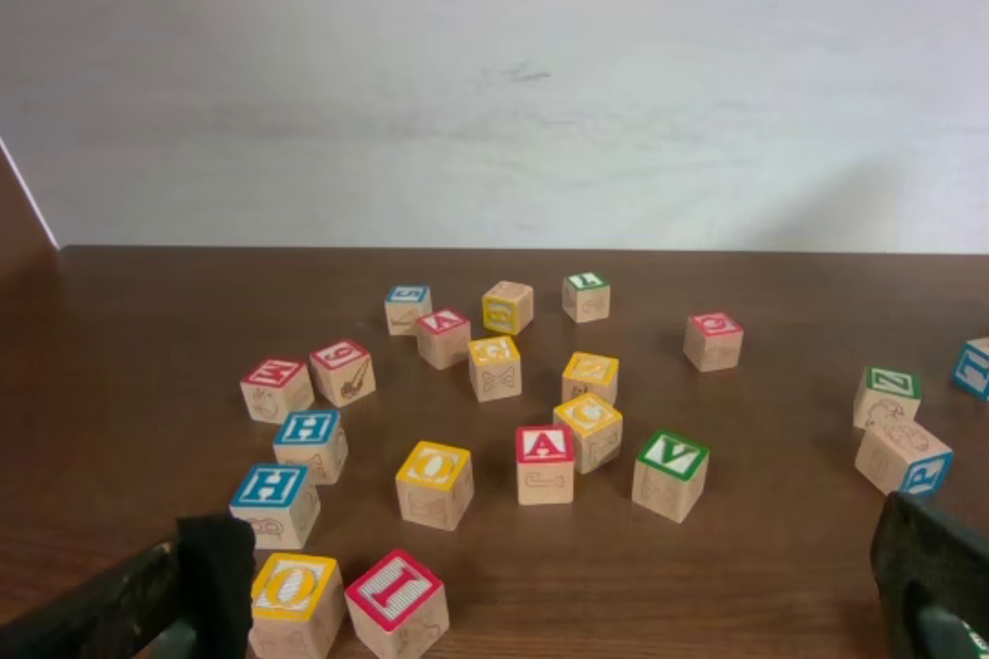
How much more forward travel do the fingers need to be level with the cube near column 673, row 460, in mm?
That'd be 176 mm.
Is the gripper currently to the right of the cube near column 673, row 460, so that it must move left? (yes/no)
No.
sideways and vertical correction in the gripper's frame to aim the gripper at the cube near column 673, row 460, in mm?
Move the gripper 67 mm to the right and 123 mm down.
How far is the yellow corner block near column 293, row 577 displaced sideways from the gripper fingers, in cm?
Just about 10.5 cm to the left.
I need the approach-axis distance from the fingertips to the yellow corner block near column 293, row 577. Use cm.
About 10.6 cm.
